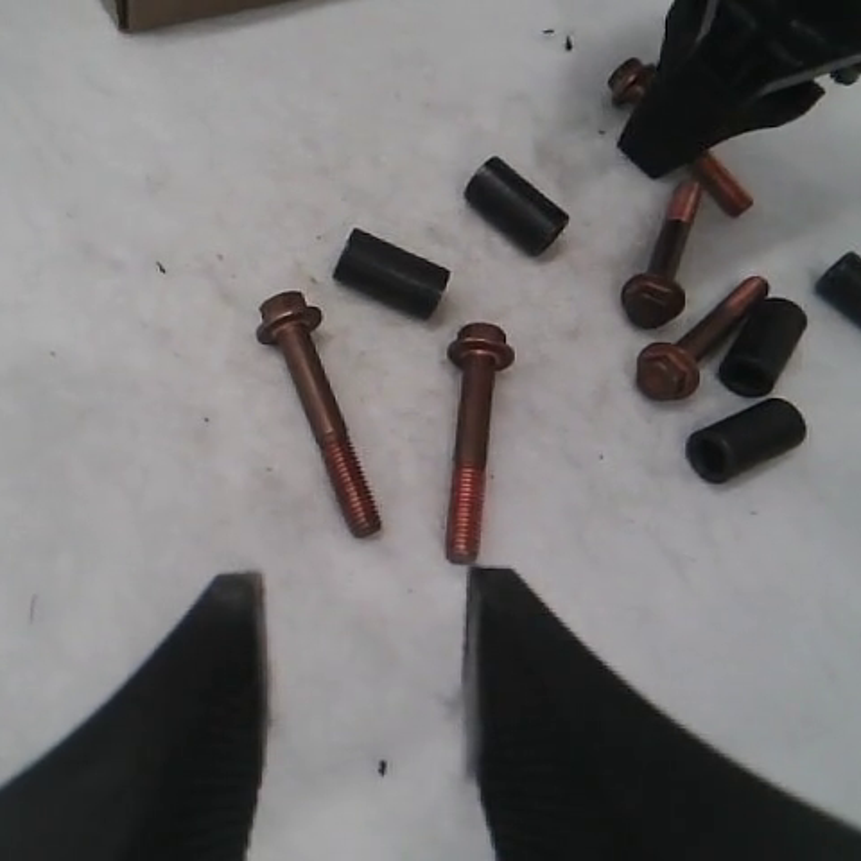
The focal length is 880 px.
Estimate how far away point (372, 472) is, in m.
0.252
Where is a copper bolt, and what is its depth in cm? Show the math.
Location: (289, 323)
Endpoints: (276, 297), (376, 506)
Apparent span = sqrt((376 - 276)^2 + (506 - 297)^2) = 232 px
Physical span: about 6.8 cm
Depth = focal length * physical span / apparent span = 880 * 6.8 / 232 = 25.8 cm
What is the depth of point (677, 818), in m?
0.064
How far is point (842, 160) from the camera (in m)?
0.369
